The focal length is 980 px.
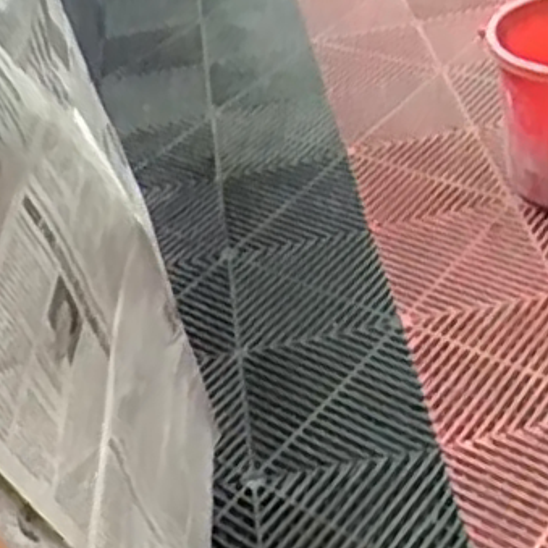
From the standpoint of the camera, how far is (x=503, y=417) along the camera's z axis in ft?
3.404

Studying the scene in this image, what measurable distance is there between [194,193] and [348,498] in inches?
25.22

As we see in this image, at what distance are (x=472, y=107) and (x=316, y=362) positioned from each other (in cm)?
65.5

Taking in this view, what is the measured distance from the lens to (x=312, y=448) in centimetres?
104.9

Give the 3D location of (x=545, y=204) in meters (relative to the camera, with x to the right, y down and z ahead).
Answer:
(0.370, -0.095, 1.322)

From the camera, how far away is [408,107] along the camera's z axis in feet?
5.216

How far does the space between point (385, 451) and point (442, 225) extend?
1.344ft

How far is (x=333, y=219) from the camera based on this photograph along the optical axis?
4.514ft

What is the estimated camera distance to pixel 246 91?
5.554 ft

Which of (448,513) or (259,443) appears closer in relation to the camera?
(448,513)

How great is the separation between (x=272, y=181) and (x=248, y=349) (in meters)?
0.377

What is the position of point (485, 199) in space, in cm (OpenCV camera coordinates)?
(29.9, -10.5, 137.5)

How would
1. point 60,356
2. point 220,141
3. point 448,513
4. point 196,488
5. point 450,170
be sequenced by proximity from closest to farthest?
1. point 60,356
2. point 196,488
3. point 448,513
4. point 450,170
5. point 220,141

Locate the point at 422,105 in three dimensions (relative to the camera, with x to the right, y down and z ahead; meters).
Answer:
(0.245, -0.277, 1.600)

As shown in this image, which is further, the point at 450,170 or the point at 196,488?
the point at 450,170

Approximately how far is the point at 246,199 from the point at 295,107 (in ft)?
0.883

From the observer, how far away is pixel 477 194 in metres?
1.388

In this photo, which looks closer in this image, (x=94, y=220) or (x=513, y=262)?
(x=94, y=220)

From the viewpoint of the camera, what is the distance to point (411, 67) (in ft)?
5.588

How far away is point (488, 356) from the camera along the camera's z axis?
3.668 feet

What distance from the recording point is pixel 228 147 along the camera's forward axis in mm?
1576

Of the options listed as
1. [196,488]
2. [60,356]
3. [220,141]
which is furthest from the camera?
[220,141]

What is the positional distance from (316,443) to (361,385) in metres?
0.099
